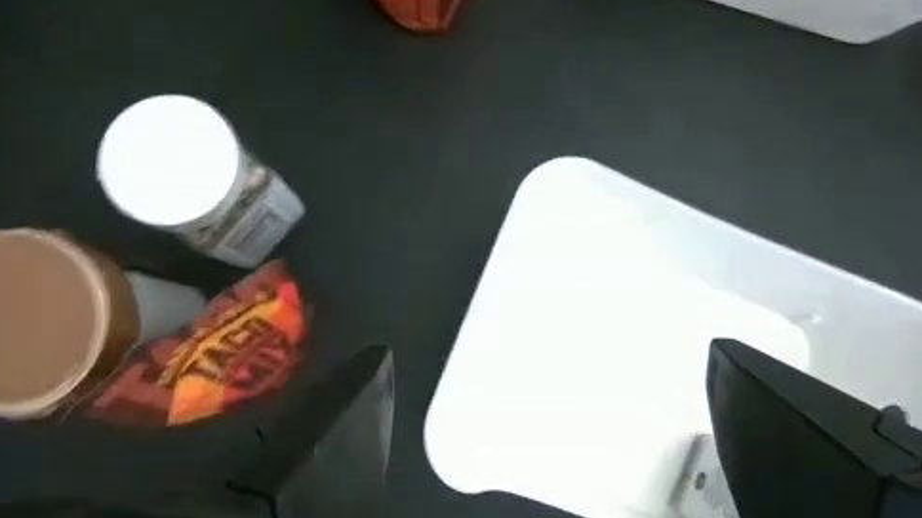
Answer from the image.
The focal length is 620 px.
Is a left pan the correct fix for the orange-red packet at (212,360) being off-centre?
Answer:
yes
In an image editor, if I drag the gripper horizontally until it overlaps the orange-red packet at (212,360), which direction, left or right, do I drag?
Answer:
left
